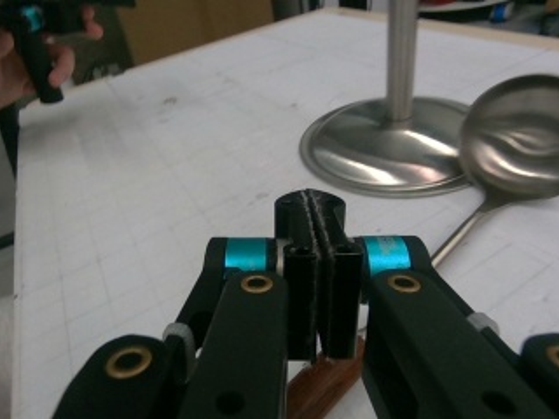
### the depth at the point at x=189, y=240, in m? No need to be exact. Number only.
0.24

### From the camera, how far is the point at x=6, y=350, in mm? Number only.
294

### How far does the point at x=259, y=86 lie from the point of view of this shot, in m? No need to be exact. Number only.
0.43

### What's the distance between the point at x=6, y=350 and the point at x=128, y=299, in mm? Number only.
173

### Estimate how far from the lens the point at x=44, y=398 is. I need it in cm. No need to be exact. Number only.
17

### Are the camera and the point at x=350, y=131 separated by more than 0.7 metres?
no

